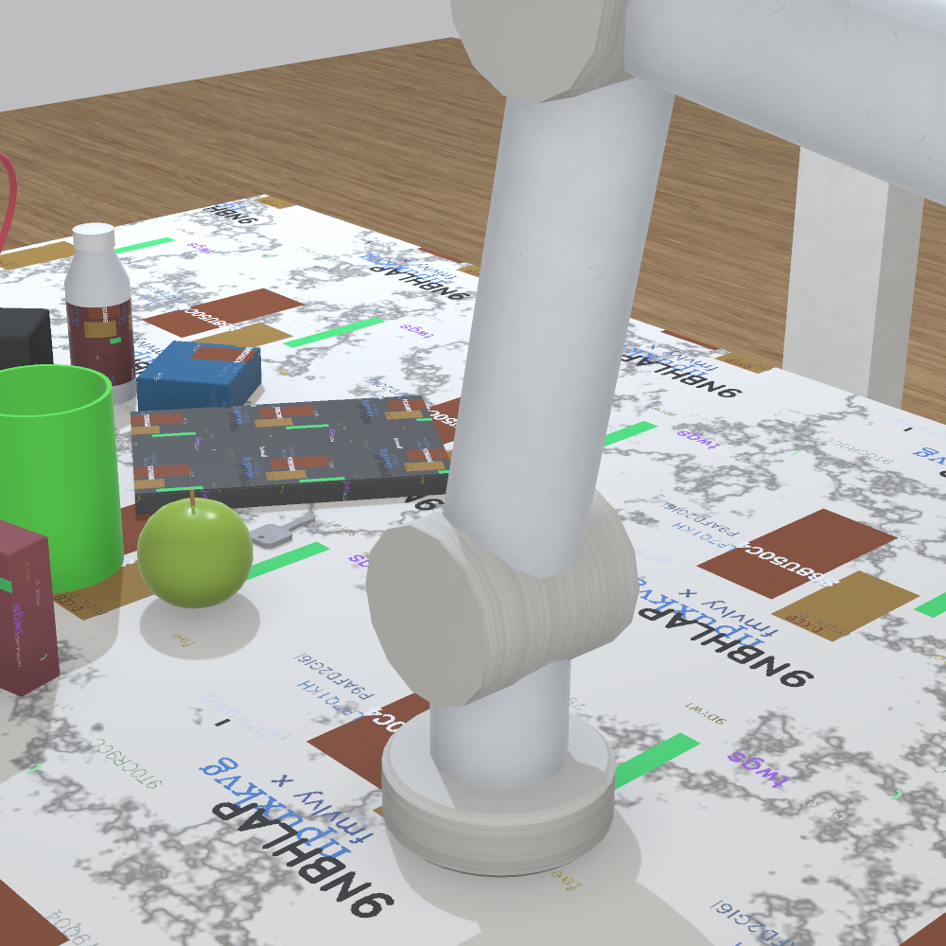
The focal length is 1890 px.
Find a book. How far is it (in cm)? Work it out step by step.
Position in the image: (288, 453)
Endpoints: (133, 463), (442, 445)
Span in the image = √((442 − 133)² + (463 − 445)²) = 310 px
Actual span ≈ 21.2 cm
Depth = focal length × actual span / span in the image = 1890 × 21.2 / 310 = 129.3 cm
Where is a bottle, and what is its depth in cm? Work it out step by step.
Position in the image: (100, 309)
Endpoints: (67, 316), (130, 311)
Span in the image = √((130 − 67)² + (316 − 311)²) = 63 px
Actual span ≈ 4.6 cm
Depth = focal length × actual span / span in the image = 1890 × 4.6 / 63 = 138.0 cm
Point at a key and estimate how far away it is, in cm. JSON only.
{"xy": [277, 533], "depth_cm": 121.1}
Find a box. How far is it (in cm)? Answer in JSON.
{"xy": [200, 376], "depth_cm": 139.0}
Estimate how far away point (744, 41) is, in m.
0.640
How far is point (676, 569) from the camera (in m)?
1.179
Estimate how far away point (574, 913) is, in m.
0.860
